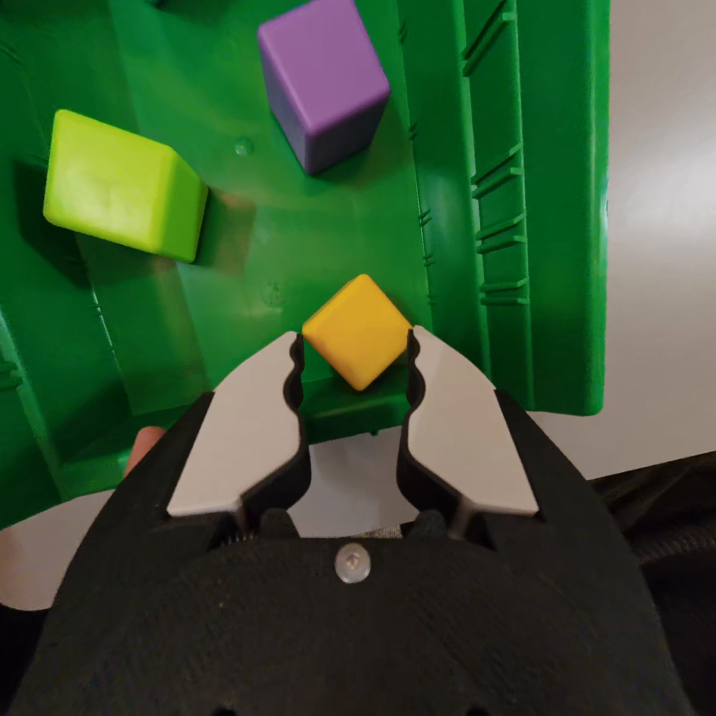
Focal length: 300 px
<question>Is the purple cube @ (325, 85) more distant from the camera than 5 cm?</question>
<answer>Yes.</answer>
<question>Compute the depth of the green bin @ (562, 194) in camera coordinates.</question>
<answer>9.5 cm.</answer>
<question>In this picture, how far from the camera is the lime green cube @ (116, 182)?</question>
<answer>11.5 cm.</answer>
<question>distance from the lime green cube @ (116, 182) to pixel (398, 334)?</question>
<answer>12.8 cm.</answer>
